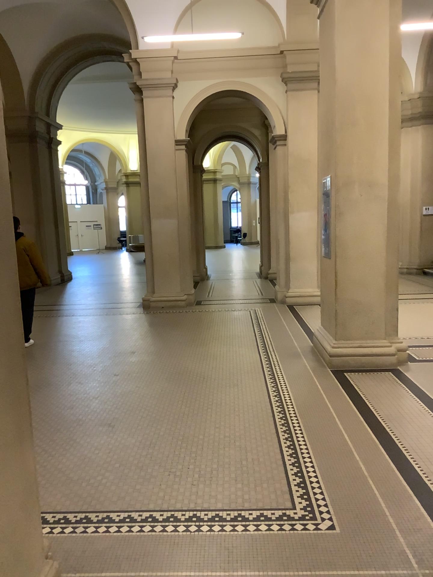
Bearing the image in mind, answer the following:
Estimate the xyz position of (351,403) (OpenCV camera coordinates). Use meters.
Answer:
(1.17, 1.05, 4.13)

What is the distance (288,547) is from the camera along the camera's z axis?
2.38 m

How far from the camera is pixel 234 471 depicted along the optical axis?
3.11m

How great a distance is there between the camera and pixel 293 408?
13.4ft

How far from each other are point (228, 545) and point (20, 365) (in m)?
1.42

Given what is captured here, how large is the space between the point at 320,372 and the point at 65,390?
101 inches

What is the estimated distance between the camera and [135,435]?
3.69 m

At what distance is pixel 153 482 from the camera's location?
301 cm

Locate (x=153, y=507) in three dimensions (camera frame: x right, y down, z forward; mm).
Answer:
(-356, 1288, 2744)

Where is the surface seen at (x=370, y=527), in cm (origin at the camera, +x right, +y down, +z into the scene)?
(81, 128, 250)

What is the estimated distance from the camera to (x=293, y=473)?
10.0 feet

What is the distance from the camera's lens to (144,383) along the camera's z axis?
484cm

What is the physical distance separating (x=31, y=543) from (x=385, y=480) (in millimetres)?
2071

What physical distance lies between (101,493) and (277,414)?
1.62m

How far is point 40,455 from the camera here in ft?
11.2

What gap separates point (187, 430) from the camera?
147 inches
